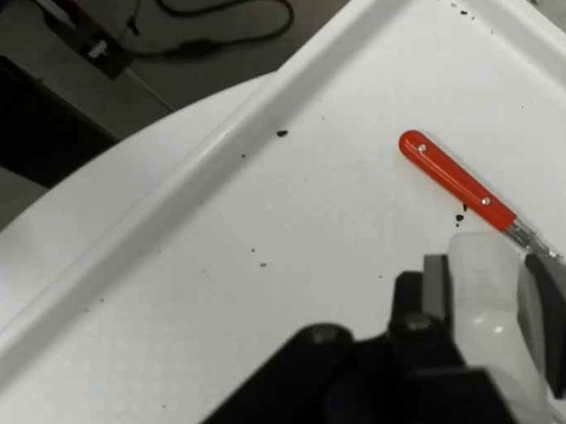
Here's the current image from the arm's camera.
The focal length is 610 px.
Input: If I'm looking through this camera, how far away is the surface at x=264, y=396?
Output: Approximately 0.102 m.
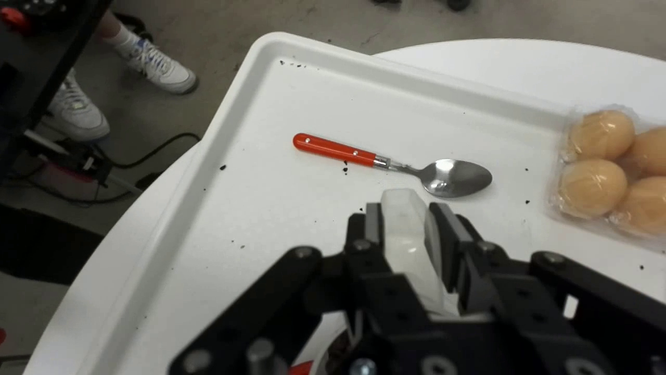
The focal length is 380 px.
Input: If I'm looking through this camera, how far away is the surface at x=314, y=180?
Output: Approximately 0.379 m.
